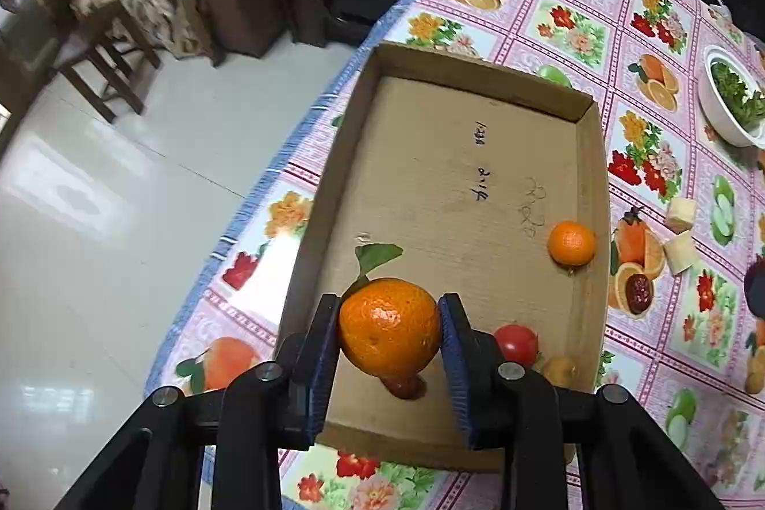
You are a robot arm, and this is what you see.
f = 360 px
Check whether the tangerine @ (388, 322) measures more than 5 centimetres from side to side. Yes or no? no
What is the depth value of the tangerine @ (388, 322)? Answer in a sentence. The estimated depth of the tangerine @ (388, 322) from the camera is 10.1 centimetres.
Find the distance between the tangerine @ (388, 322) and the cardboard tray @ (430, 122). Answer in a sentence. The actual distance between the tangerine @ (388, 322) and the cardboard tray @ (430, 122) is close to 22.4 centimetres.
